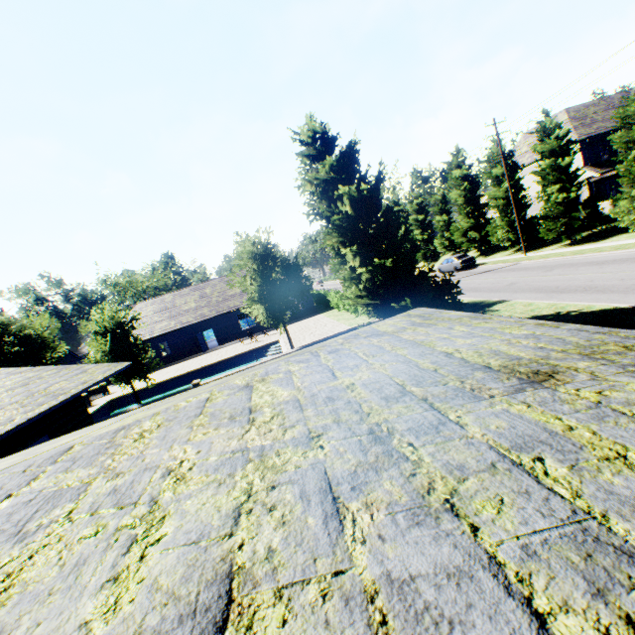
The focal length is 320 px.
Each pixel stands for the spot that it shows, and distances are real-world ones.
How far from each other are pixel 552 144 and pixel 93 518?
3338cm

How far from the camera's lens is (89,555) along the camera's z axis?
1.08 m

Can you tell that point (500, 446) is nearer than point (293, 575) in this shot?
No

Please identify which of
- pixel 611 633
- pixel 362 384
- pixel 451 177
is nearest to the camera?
pixel 611 633

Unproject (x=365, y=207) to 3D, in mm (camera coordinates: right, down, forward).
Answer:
(1819, -4144, 12000)

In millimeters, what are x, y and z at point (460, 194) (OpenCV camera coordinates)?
(16073, -13737, 35594)

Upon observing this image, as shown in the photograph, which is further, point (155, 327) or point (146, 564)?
point (155, 327)

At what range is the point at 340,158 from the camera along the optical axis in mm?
12844

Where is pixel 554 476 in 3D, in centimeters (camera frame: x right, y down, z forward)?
(88, 60, 119)

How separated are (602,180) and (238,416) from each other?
42.0 meters

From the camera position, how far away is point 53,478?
164cm

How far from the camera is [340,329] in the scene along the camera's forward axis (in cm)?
2312

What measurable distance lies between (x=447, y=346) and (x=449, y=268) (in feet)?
109

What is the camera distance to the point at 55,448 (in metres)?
2.36

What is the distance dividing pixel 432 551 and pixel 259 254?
17.8m

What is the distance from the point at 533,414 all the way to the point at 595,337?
6.54ft

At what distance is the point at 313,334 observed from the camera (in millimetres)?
24750

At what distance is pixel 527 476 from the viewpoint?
1205 millimetres

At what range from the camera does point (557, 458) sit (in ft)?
4.23

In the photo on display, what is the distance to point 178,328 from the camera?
35438 millimetres

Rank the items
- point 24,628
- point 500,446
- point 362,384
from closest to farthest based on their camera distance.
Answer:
1. point 24,628
2. point 500,446
3. point 362,384

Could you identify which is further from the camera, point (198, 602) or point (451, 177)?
point (451, 177)

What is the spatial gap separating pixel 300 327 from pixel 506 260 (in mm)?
20055
